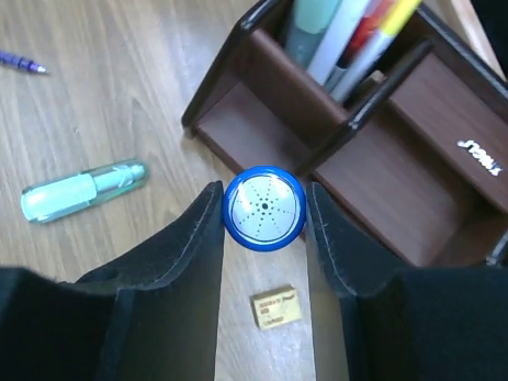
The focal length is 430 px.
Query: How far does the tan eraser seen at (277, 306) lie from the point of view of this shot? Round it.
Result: It's about 31 centimeters away.
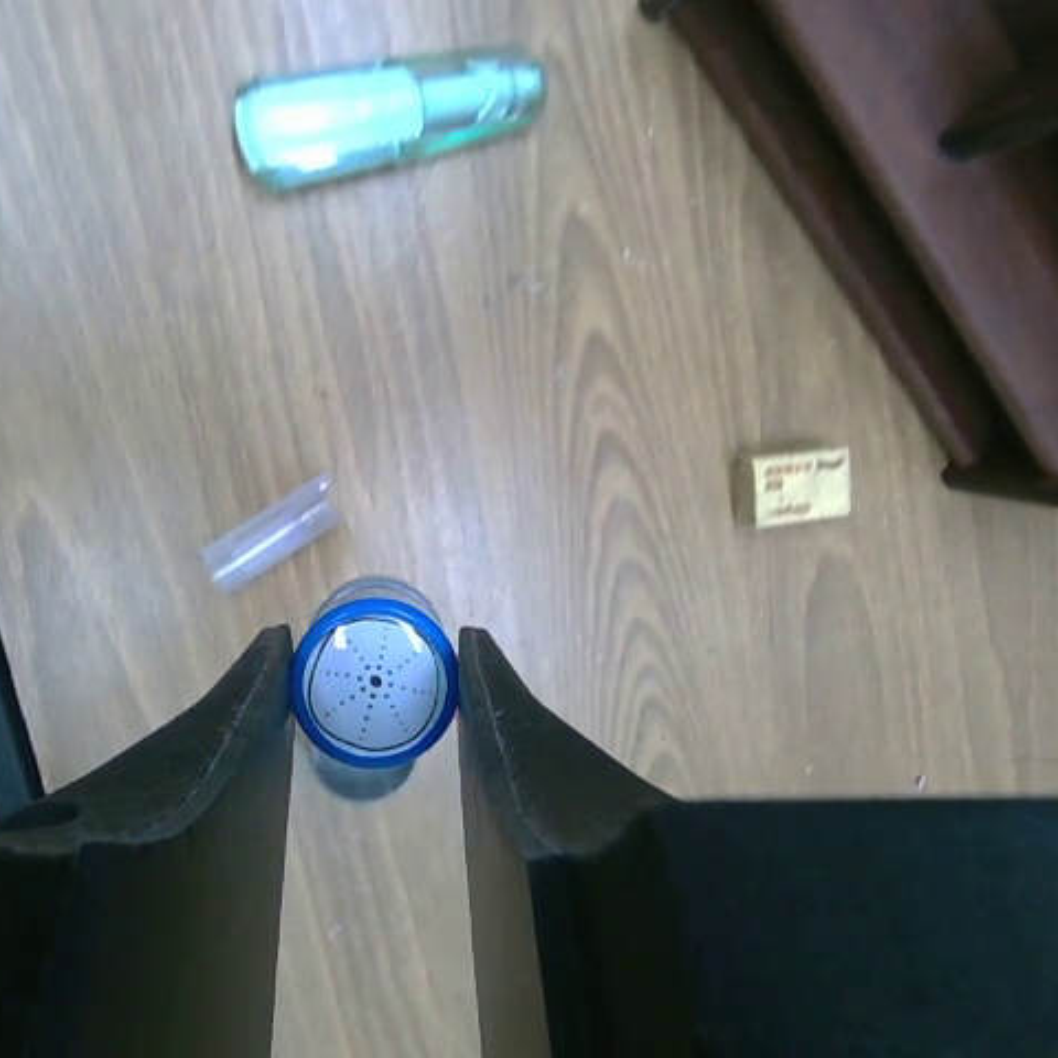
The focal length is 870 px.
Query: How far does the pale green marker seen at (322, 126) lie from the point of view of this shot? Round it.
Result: It's about 22 centimeters away.
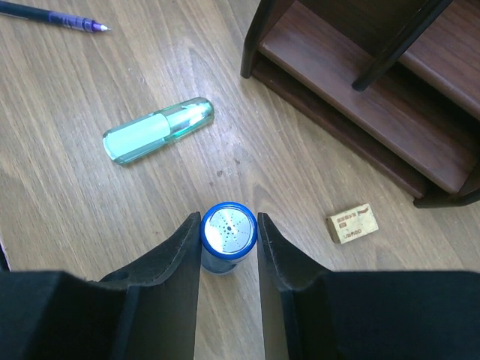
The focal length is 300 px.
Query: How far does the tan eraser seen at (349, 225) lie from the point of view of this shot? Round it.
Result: It's about 22 centimeters away.
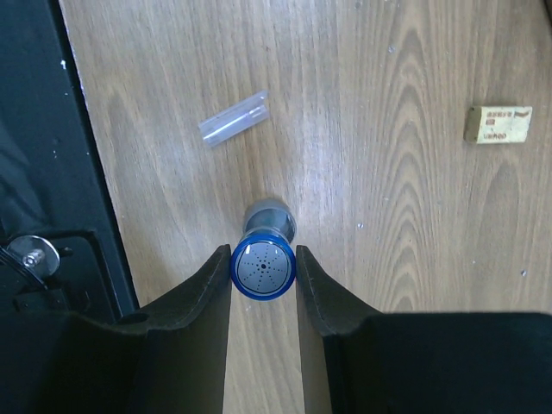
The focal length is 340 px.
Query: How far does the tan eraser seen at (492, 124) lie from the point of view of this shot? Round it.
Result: It's about 20 centimeters away.
